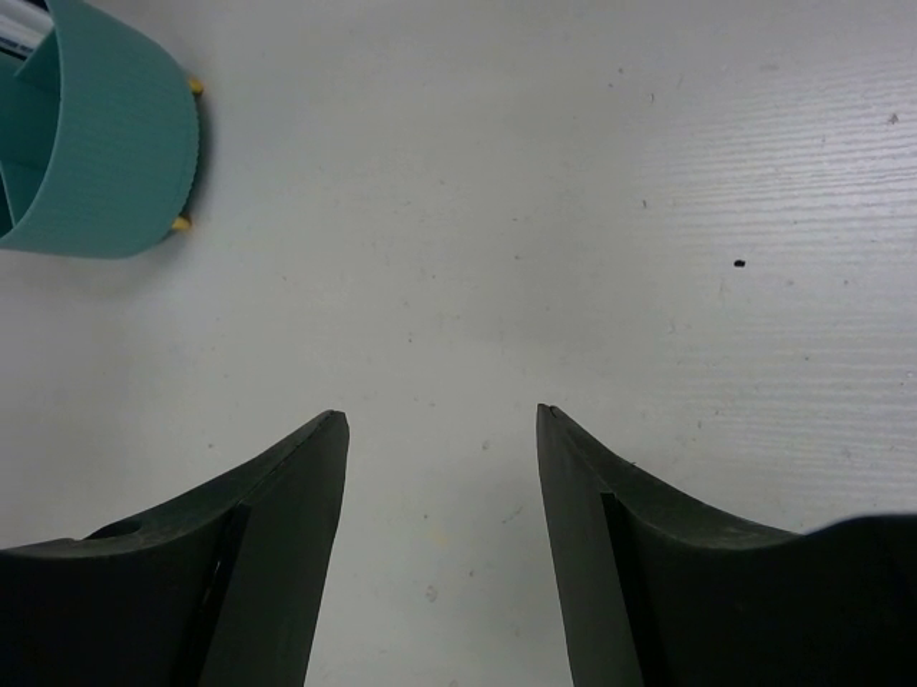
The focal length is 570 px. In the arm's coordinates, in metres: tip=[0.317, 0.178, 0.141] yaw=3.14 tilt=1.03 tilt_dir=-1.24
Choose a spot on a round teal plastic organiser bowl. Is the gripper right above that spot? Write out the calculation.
Round teal plastic organiser bowl: at (101, 129)
Where the gripper would land: (576, 404)
Error right in the image ≈ -0.220 m
Error up in the image ≈ 0.145 m
Image right, in the arm's axes = (cos(yaw), sin(yaw)) = (cos(3.14), sin(3.14)) = (-1.000, 0.002)
Image up, in the arm's axes = (-sin(yaw), cos(yaw)) = (-0.002, -1.000)
Move = error right * image right + error up * image up = -0.220 * (-1.000, 0.002) + 0.145 * (-0.002, -1.000) = (0.220, -0.145) m
Target = tip + move = (0.317, 0.178) + (0.220, -0.145) = (0.537, 0.033) m
Length of the move = sqrt(0.220^2 + (-0.145)^2) = 0.263 m
Lined up (within 0.02 m)? 0.263 >= 0.02, so no
